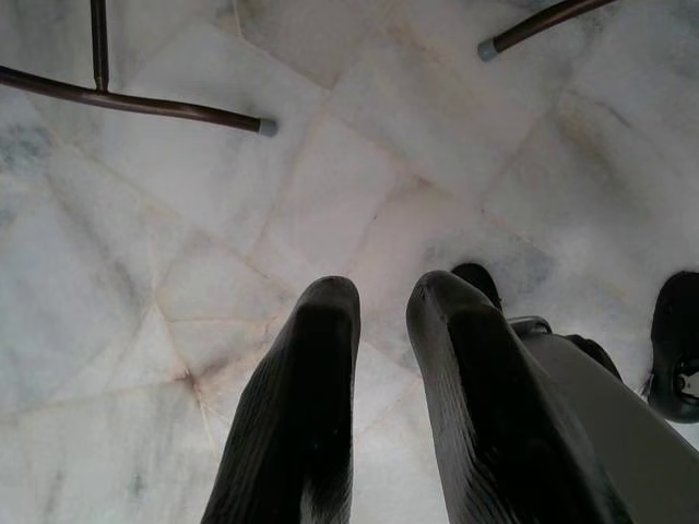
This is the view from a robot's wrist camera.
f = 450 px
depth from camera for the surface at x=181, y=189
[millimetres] Estimated at 712 millimetres.
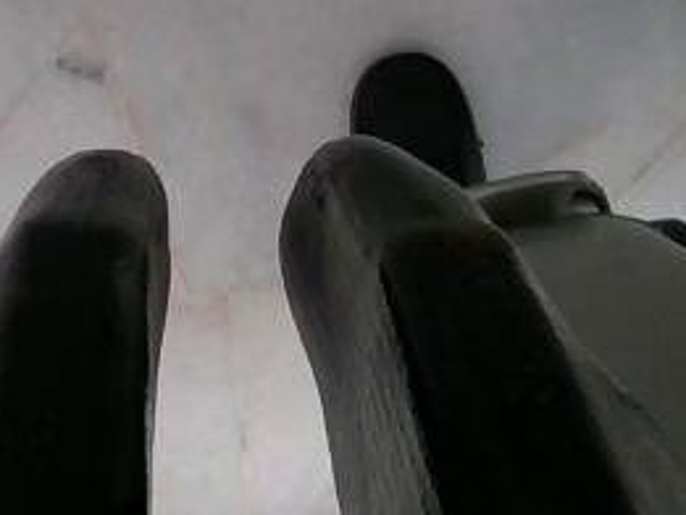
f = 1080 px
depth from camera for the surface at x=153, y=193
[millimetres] Estimated at 92 millimetres.
